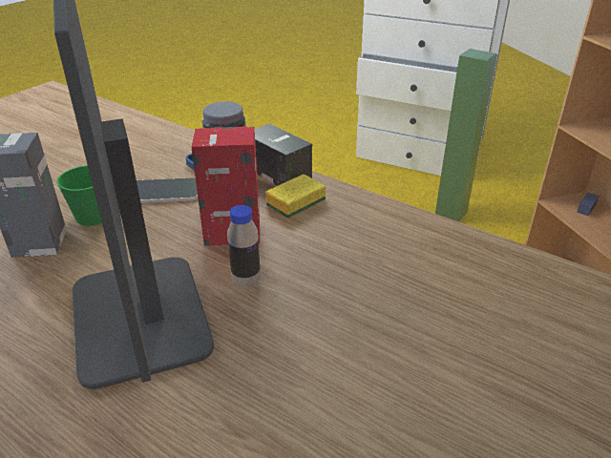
3D distance between the bottle at <243, 246> and the box at <224, 177> ... 11.9 cm
depth reading for the box at <224, 177> ... 85.2 cm
closest between the bottle at <243, 246> and the cup at <79, 197> ... The bottle
distance camera to the phone at <167, 190> ... 104.8 cm
depth at the surface at <118, 326> ... 75.8 cm
